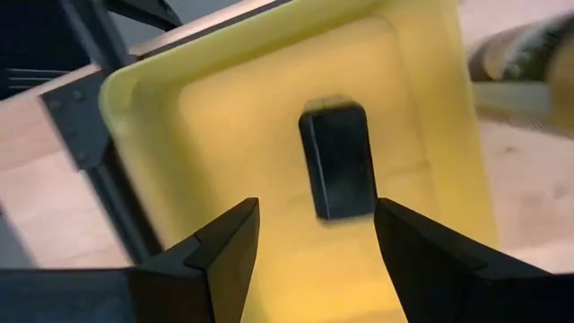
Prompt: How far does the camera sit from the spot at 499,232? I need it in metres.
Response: It's roughly 0.224 m from the lens.

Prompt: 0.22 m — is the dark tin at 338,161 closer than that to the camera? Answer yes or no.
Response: Yes.

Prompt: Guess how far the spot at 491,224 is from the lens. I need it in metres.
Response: Estimated at 0.220 m.

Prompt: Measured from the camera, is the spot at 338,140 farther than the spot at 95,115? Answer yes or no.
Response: No.

